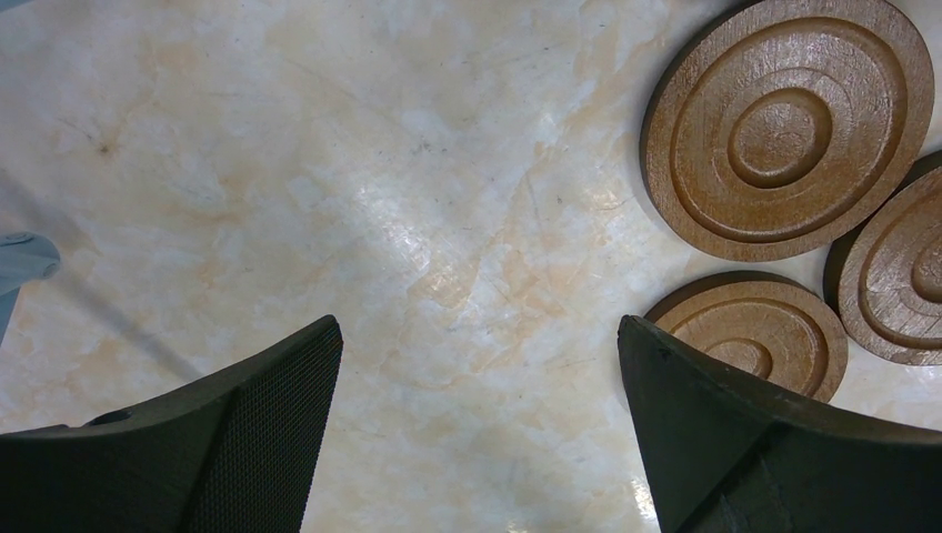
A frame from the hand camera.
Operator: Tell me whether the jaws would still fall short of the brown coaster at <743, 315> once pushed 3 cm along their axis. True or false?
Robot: true
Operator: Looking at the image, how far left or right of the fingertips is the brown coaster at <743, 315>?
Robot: Roughly 13.0 cm to the right for the brown coaster at <743, 315>.
